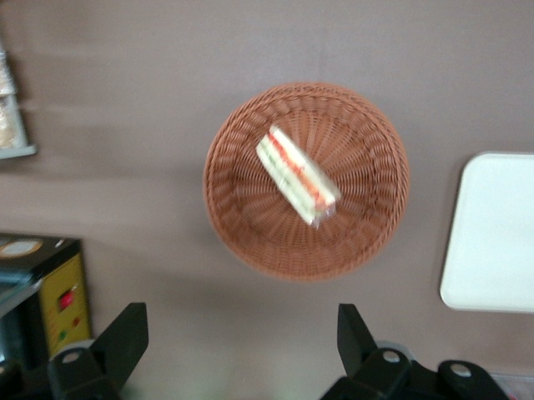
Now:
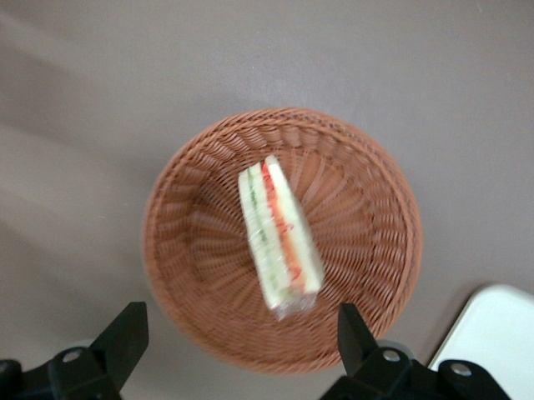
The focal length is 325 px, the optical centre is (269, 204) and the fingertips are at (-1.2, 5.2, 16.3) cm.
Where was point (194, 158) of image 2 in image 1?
[221, 149]
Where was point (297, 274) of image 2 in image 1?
[317, 195]
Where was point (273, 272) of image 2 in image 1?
[301, 200]
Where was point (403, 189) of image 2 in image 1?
[373, 110]
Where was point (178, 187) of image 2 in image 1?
[218, 174]
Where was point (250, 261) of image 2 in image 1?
[288, 206]
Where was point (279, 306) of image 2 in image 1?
[313, 221]
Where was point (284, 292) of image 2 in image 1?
[314, 211]
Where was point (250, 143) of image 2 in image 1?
[255, 123]
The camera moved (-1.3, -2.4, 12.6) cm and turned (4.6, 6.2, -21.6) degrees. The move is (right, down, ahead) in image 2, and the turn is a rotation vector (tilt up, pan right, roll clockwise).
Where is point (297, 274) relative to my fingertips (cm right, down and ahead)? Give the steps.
In image 1: (317, 195)
Lens distortion: small
Without the rotation = (317, 195) rotated by (-4.6, -6.2, 21.6) degrees = (277, 232)
Parallax in y = 232 - 274 = -42 px
Pixels from centre = 232 - 204 = 28 px
Depth = (focal length * move down - pixels from centre * move ahead) / parallax = (325 * (-2.4) - 28 * 12.6) / (-42) = (-780 - 352.8) / (-42) = -1132.8 / (-42) = 27.0 cm
Right of the camera = (x - centre x) * depth / focal length = (297 - 269) * 27.0 / 325 = 2.3 cm
Down from the camera = (y - centre y) * depth / focal length = (274 - 204) * 27.0 / 325 = 5.8 cm
From the fingertips = (right, down, depth) - fingertips = (2.3, 5.8, 27.0) - (-1.2, 5.2, 16.3) = (3.5, 0.6, 10.7) cm
Would closing now pinch that exact spot? no
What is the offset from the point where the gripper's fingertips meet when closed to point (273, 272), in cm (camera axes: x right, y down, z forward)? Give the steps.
In image 1: (301, 200)
Lens distortion: small
Without the rotation = (301, 200) rotated by (-4.6, -6.2, 21.6) degrees = (261, 231)
Parallax in y = 231 - 272 = -41 px
Pixels from centre = 231 - 204 = 27 px
Depth = (focal length * move down - pixels from centre * move ahead) / parallax = (325 * (-2.4) - 27 * 12.6) / (-41) = (-780 - 340.2) / (-41) = -1120.2 / (-41) = 27.3 cm
Right of the camera = (x - centre x) * depth / focal length = (273 - 269) * 27.3 / 325 = 0.3 cm
Down from the camera = (y - centre y) * depth / focal length = (272 - 204) * 27.3 / 325 = 5.7 cm
From the fingertips = (right, down, depth) - fingertips = (0.3, 5.7, 27.3) - (-1.2, 5.2, 16.3) = (1.5, 0.5, 11.0) cm
Would closing now pinch that exact spot? no
